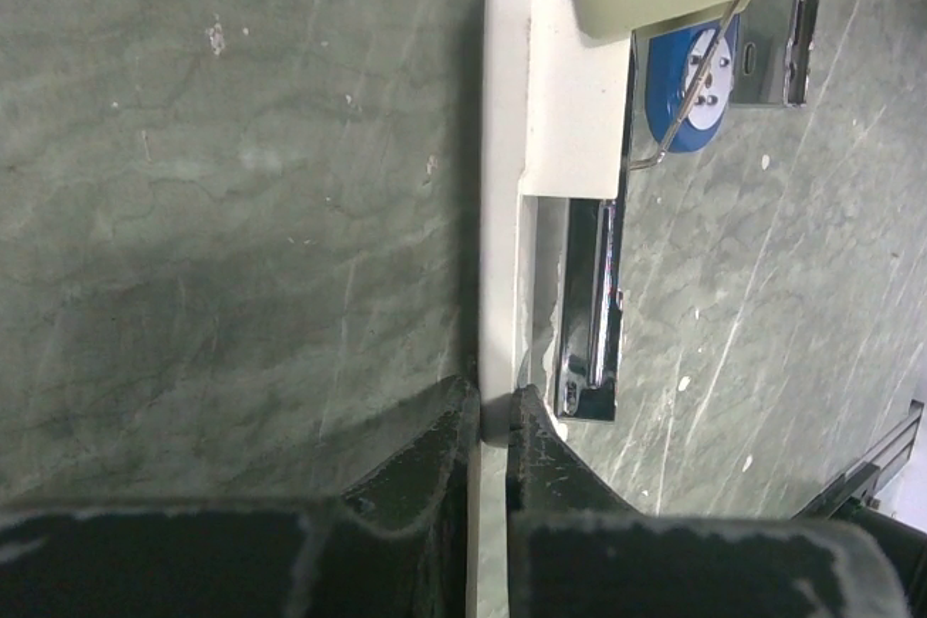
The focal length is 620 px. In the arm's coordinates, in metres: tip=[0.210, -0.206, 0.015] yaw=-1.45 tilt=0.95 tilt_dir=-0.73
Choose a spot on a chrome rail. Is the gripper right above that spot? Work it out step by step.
Chrome rail: at (594, 304)
Where the gripper would land: (468, 379)
Offset right in the picture ≈ 0.010 m
Offset up in the picture ≈ 0.025 m
Picture right, in the arm's axes = (cos(yaw), sin(yaw)) = (cos(-1.45), sin(-1.45)) = (0.121, -0.993)
Picture up, in the arm's axes = (-sin(yaw), cos(yaw)) = (0.993, 0.121)
Move = offset right × picture right + offset up × picture up = 0.010 × (0.121, -0.993) + 0.025 × (0.993, 0.121) = (0.026, -0.007) m
Target = tip + move = (0.210, -0.206) + (0.026, -0.007) = (0.236, -0.213) m
Length of the move = √(0.026² + (-0.007)²) = 0.027 m
Lined up (within 0.02 m)? 0.027 ≥ 0.02, so no
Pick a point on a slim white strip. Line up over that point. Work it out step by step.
Slim white strip: at (500, 235)
Where the gripper would land: (468, 379)
Offset right in the picture ≈ -0.009 m (measured in the arm's xy plane; from this camera angle, the point appears right of the landing spot)
Offset up in the picture ≈ 0.041 m
Picture right, in the arm's axes = (cos(yaw), sin(yaw)) = (cos(-1.45), sin(-1.45)) = (0.121, -0.993)
Picture up, in the arm's axes = (-sin(yaw), cos(yaw)) = (0.993, 0.121)
Move = offset right × picture right + offset up × picture up = -0.009 × (0.121, -0.993) + 0.041 × (0.993, 0.121) = (0.040, 0.014) m
Target = tip + move = (0.210, -0.206) + (0.040, 0.014) = (0.250, -0.192) m
Length of the move = √(0.040² + 0.014²) = 0.042 m
Lined up to begin with (within 0.02 m)? 0.042 ≥ 0.02, so no
